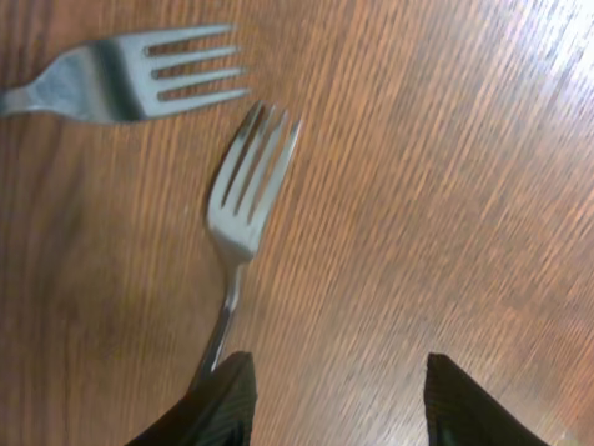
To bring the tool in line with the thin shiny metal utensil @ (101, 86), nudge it left.
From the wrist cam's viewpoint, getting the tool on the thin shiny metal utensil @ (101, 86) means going up.
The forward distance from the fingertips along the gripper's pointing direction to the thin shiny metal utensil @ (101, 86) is 6 centimetres.
